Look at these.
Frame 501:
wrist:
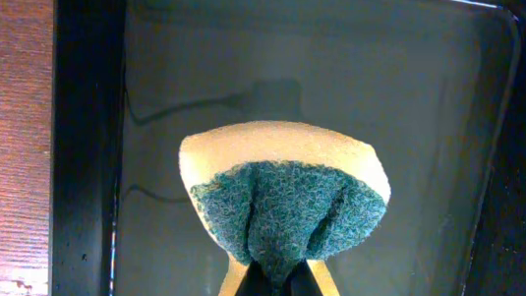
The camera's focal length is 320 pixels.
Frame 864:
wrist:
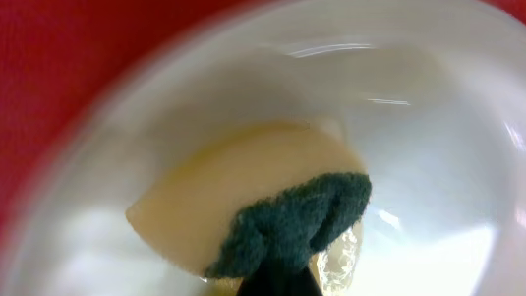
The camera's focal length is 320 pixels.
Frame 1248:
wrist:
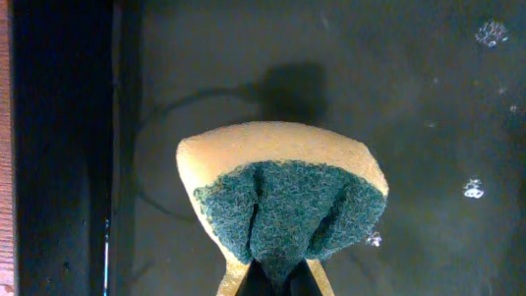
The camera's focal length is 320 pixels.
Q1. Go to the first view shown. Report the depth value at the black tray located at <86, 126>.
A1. Approximately 12.8 cm.

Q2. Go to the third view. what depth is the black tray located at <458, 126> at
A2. Looks like 11.2 cm.

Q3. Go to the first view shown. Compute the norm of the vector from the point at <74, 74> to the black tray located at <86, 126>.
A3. About 2.0 cm, straight-line.

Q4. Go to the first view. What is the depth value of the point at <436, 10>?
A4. The depth is 13.9 cm.

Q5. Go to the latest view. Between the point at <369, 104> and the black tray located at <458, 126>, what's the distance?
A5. Roughly 3.4 cm in a straight line.

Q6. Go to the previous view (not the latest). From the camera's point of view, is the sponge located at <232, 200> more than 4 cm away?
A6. yes

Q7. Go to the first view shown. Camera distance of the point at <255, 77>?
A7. Approximately 14.6 cm.

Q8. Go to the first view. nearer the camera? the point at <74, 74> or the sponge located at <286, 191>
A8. The sponge located at <286, 191> is closest.

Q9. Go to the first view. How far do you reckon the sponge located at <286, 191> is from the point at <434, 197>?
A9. Around 11.0 cm, point to point.

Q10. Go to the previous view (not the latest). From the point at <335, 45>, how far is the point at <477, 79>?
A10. Roughly 5.5 cm in a straight line.

